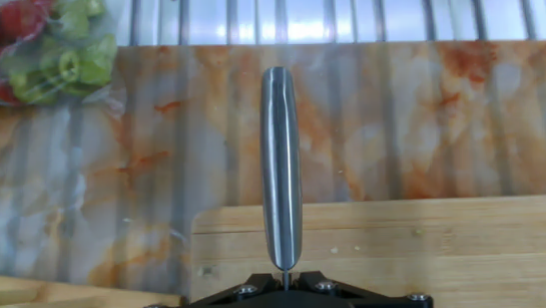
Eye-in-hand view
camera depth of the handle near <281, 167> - 161 millimeters
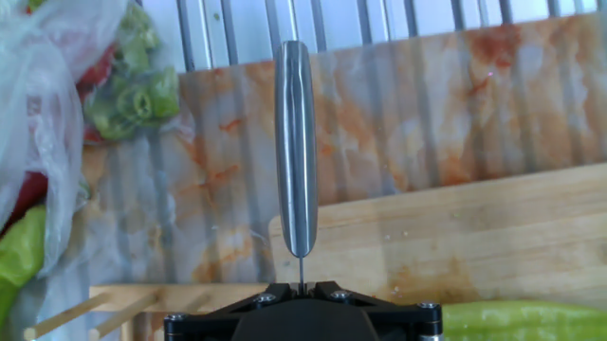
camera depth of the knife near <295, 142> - 164 millimeters
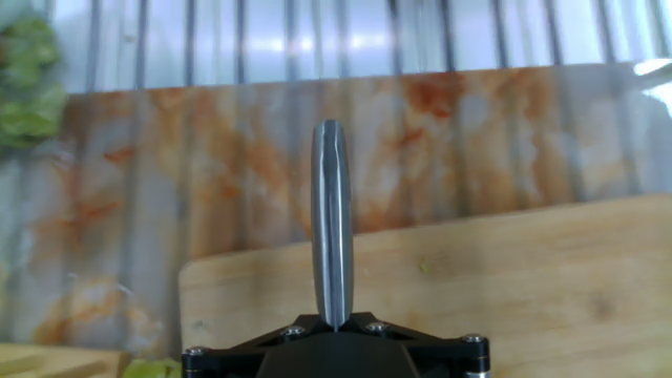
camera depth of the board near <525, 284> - 309 millimeters
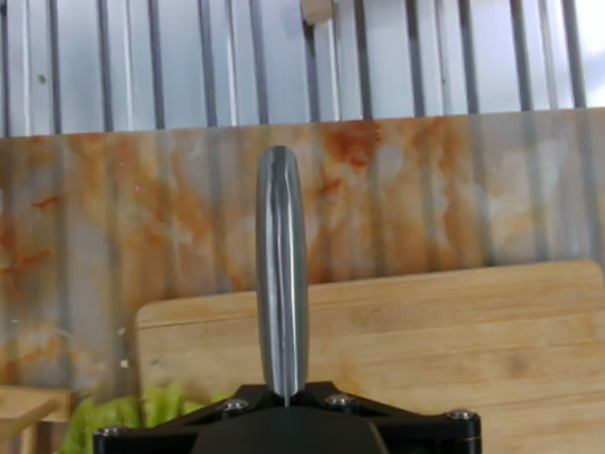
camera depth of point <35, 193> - 463 millimeters
